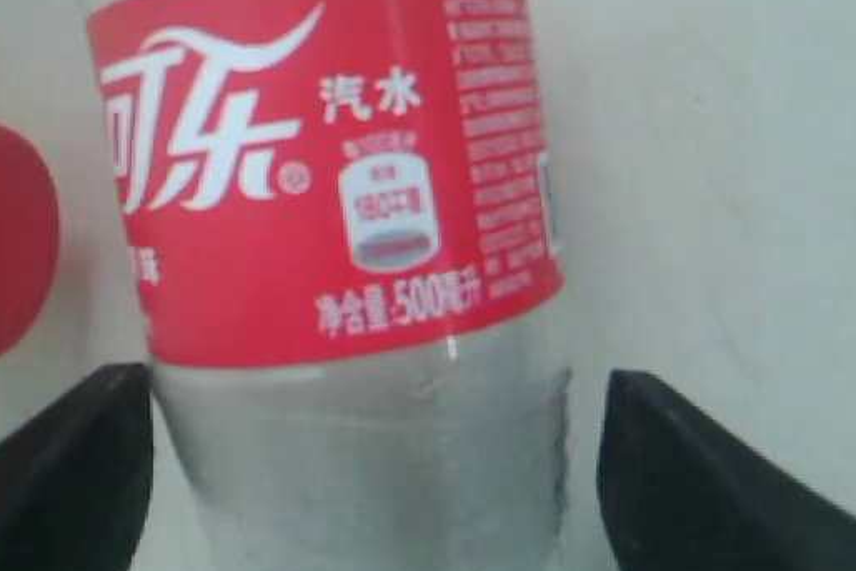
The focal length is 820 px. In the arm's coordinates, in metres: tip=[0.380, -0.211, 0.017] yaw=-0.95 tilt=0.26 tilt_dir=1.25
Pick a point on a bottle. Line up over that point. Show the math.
Bottle: at (332, 165)
Spot straight below the gripper: (388, 428)
Gap right in the image ≈ -0.003 m
Gap up in the image ≈ 0.041 m
Image right, in the arm's axes = (cos(yaw), sin(yaw)) = (cos(-0.95), sin(-0.95)) = (0.582, -0.813)
Image up, in the arm's axes = (-sin(yaw), cos(yaw)) = (0.813, 0.582)
Move = gap right × image right + gap up × image up = -0.003 × (0.582, -0.813) + 0.041 × (0.813, 0.582) = (0.032, 0.026) m
New position = tip + move = (0.380, -0.211) + (0.032, 0.026) = (0.412, -0.185) m
Length of the move = √(0.032² + 0.026²) = 0.041 m
Lined up to begin with (within 0.02 m)? 0.041 ≥ 0.02, so no
